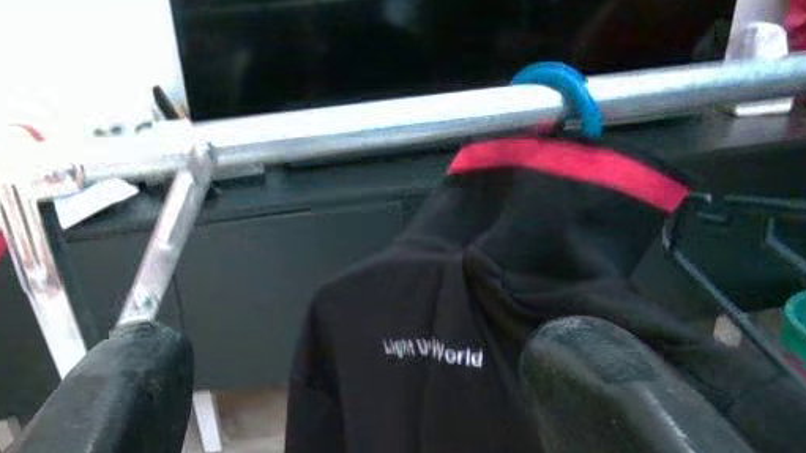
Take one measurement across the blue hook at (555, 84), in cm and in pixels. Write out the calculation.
Physical span ≈ 4.2 cm
Edges: (530, 66), (603, 119)
Apparent span = √((603 − 530)² + (119 − 66)²) = 90 px
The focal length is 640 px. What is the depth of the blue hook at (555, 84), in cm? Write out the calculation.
Depth = focal length × physical span ÷ apparent span = 640 × 4.2 ÷ 90 = 29.9 cm
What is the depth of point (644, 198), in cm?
31.4
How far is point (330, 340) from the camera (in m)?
0.50
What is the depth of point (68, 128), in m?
1.28
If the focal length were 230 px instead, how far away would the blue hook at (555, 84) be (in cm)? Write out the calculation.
Depth = focal length × physical span ÷ apparent span = 230 × 4.2 ÷ 90 = 10.7 cm
